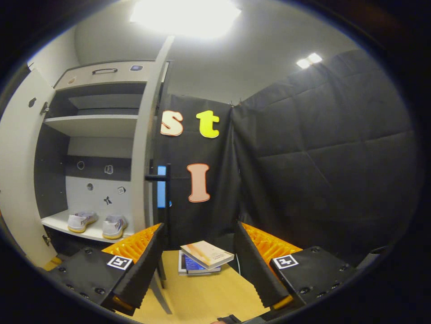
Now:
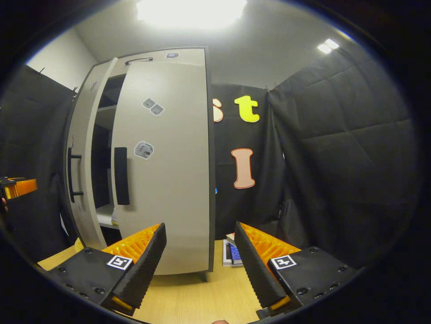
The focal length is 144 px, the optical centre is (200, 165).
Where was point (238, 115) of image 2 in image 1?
[197, 130]
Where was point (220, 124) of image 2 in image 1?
[178, 138]
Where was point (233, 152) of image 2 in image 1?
[189, 167]
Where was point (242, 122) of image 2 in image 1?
[201, 137]
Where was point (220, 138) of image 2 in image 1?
[177, 153]
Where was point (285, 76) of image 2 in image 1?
[252, 93]
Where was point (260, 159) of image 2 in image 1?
[216, 175]
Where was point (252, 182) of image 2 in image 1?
[207, 197]
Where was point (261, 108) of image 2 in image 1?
[222, 124]
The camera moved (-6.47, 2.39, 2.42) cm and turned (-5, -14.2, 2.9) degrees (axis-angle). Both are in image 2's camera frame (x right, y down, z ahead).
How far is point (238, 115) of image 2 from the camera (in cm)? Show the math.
Match in image 1: (197, 130)
Lens distortion: too large to triangulate
Estimated depth ≈ 107.5 cm
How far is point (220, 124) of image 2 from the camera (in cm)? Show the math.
Match in image 1: (178, 138)
Lens distortion: too large to triangulate
Estimated depth ≈ 106.7 cm
